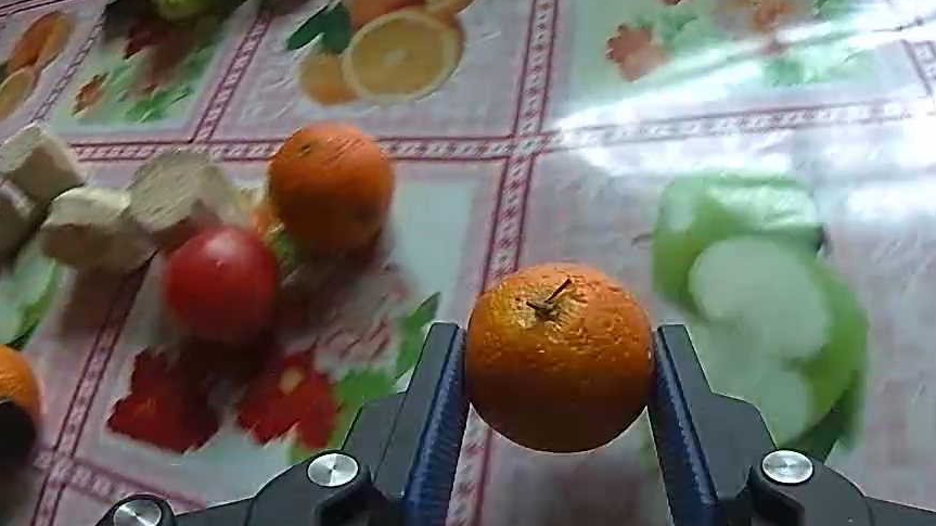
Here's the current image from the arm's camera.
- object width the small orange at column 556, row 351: 3.0 cm
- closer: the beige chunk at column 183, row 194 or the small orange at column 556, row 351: The small orange
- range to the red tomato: 14.9 cm
